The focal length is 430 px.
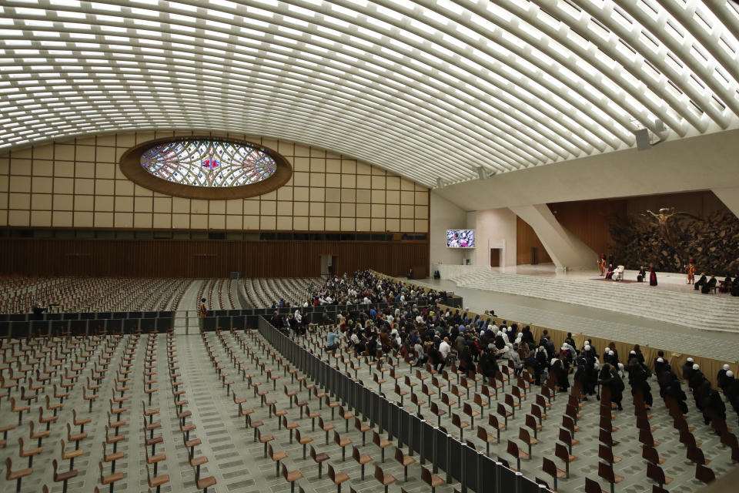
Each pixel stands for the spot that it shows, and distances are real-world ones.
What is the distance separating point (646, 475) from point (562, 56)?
12.0 metres

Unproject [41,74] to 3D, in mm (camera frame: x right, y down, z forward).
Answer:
(-15064, -7913, 20000)

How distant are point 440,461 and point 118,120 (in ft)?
103

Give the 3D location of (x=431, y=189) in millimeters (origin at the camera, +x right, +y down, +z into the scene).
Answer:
(5232, -4842, 36719)

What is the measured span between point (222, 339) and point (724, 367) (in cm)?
1307

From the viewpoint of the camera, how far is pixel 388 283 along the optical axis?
24.6 m

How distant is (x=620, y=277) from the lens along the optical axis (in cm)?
2389

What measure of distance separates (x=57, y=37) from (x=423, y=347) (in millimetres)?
17941

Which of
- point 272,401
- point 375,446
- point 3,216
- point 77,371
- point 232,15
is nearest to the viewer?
point 375,446

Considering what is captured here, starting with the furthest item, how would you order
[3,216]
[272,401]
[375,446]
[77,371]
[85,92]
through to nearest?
[3,216] > [85,92] > [77,371] > [272,401] > [375,446]

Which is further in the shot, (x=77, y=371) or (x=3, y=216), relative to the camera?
(x=3, y=216)

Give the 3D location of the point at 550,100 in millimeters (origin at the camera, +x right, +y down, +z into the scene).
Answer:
(6931, -5577, 16625)

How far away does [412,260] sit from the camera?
36.9 meters

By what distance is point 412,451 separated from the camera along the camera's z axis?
6422mm

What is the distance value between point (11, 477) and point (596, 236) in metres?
36.2

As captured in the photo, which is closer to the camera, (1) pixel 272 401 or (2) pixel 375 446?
(2) pixel 375 446

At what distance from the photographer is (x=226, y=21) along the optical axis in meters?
15.5

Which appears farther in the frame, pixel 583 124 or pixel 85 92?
pixel 85 92

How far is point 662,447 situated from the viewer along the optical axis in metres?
6.69

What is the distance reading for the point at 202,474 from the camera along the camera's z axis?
19.5 ft

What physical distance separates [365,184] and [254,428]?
1158 inches

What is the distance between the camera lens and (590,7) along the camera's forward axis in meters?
10.8

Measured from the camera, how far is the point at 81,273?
3123 centimetres
